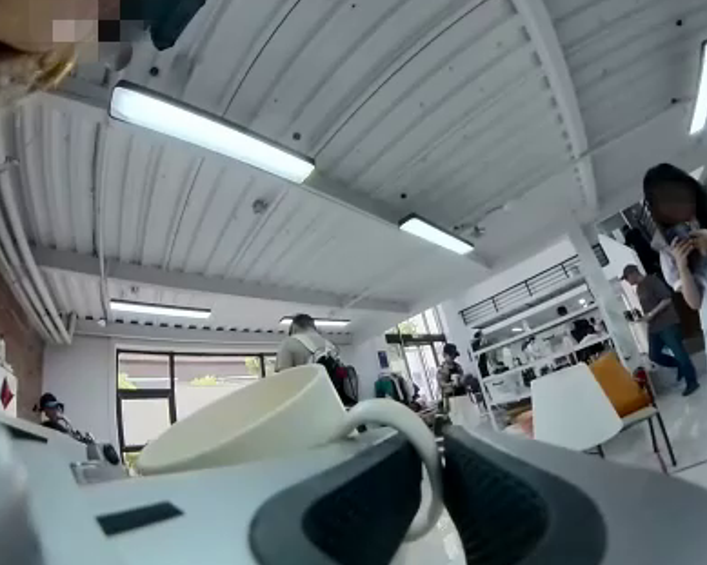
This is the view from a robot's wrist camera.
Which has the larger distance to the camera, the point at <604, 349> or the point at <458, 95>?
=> The point at <604, 349>
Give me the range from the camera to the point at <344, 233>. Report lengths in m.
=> About 3.08 meters
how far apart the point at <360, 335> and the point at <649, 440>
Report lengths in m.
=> About 4.71 meters
